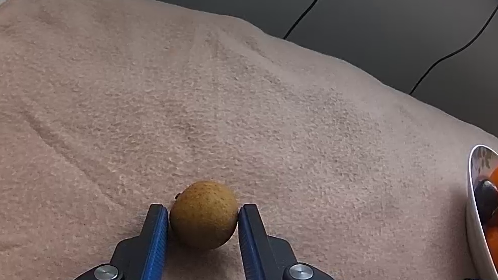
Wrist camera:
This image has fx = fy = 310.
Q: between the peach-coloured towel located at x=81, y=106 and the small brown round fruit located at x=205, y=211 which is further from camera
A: I think the peach-coloured towel.
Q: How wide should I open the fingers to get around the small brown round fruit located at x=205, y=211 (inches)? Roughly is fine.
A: It measures about 1 in.
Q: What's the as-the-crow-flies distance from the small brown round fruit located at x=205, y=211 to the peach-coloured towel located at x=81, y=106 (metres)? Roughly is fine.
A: roughly 0.08 m
